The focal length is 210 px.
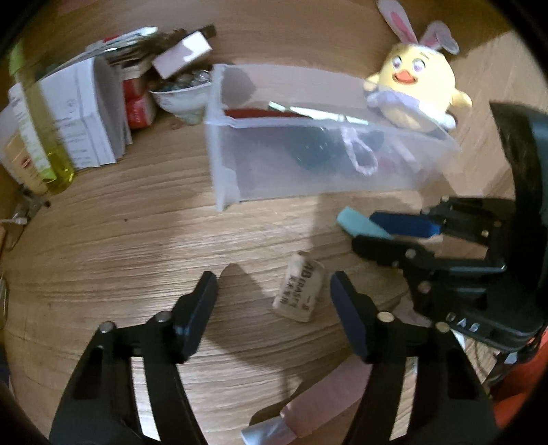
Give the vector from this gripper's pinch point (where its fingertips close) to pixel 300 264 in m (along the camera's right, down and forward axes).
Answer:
(0.017, -0.007, 0.000)

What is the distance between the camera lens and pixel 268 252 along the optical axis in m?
0.15

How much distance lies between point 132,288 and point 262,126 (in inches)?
5.35

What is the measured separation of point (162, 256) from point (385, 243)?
154 millimetres

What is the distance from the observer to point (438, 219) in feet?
0.40

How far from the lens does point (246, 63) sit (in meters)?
0.27

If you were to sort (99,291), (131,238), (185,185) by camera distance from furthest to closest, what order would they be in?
(185,185) → (131,238) → (99,291)

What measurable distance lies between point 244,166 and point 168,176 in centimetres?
9.5

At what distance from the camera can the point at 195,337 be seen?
0.237 ft

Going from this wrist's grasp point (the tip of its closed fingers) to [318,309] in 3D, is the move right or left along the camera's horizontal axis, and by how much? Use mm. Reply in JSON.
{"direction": "right", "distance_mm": 29}

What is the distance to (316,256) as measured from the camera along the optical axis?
0.15 metres

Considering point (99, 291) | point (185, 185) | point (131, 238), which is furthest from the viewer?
point (185, 185)

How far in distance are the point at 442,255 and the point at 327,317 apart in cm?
14.0

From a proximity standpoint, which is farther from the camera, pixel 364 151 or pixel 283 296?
pixel 364 151

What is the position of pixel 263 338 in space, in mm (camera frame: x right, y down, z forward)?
(-6, 69, 111)

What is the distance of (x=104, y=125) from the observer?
0.15 metres

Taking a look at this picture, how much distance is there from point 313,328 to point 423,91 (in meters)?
0.36

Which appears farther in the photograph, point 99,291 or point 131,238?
point 131,238

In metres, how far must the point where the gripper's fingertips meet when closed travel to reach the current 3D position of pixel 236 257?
0.03

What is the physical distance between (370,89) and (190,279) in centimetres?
32.7

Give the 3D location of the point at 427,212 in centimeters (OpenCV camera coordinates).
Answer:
(11.7, -0.7, 12.9)

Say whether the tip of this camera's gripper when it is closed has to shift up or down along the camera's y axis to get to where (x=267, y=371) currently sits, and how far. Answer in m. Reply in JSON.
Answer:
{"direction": "down", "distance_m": 0.052}

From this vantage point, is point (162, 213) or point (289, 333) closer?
point (289, 333)

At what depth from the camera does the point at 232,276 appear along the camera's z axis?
13.3 centimetres

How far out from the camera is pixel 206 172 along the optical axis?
189 mm

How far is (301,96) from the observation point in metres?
0.24

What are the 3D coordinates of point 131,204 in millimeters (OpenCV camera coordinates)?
(-128, -15, 159)
